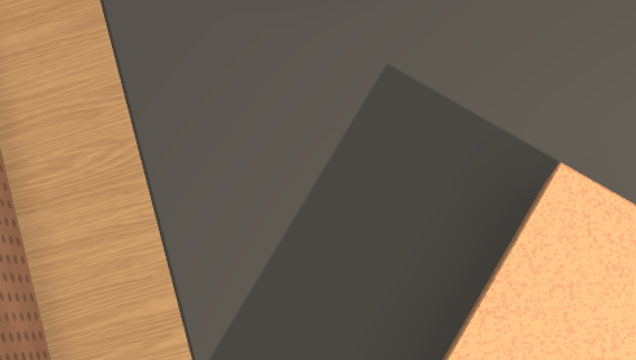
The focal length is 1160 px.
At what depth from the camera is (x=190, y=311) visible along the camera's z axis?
1.738ft

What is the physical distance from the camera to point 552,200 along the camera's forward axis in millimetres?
440

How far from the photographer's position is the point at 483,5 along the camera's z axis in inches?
20.88

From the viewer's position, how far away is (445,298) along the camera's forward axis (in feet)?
1.698

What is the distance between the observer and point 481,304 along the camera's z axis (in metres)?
0.439

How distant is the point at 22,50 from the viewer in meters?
1.409

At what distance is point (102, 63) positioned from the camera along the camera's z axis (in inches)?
54.97

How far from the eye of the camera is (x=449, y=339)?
515mm
